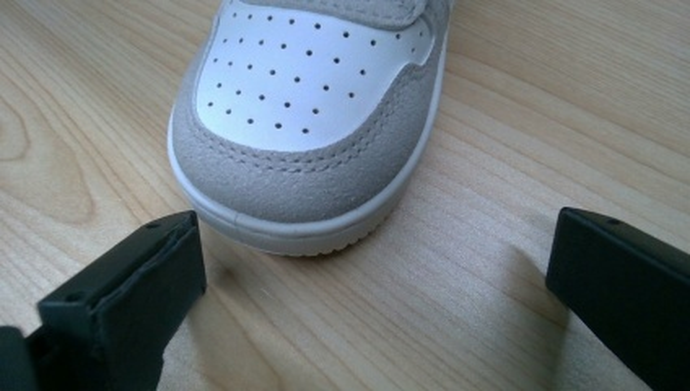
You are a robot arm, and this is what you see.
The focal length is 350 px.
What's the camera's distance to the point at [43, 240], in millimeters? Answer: 109 millimeters
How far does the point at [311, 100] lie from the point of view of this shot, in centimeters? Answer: 8.4 centimeters
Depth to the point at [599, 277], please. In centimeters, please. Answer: 7.2 centimeters
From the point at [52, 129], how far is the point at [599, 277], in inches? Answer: 6.8 inches
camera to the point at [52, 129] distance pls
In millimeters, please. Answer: 127 millimeters
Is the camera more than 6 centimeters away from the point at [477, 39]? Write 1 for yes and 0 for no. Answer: 1
